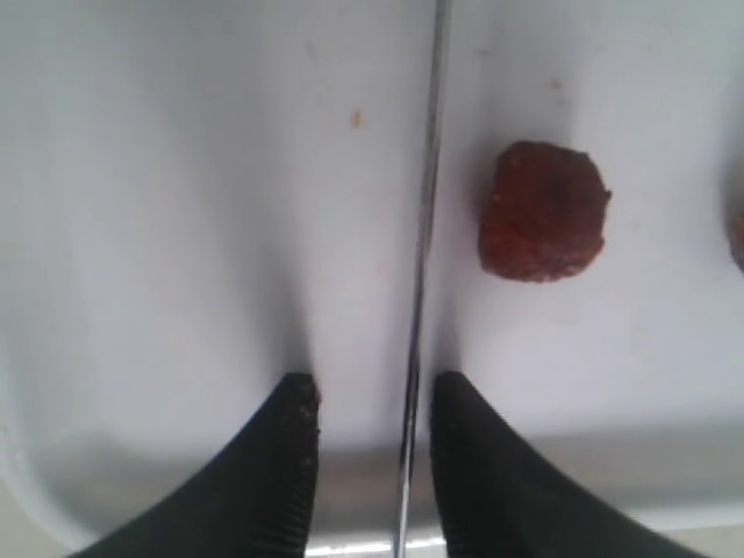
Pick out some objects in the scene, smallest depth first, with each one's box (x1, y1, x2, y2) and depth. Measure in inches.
- reddish-brown chunk: [479, 142, 610, 282], 3.7 in
- thin metal rod: [393, 0, 451, 558], 4.3 in
- reddish-brown chunk: [729, 215, 744, 271], 4.3 in
- white plastic tray: [0, 0, 744, 548], 4.3 in

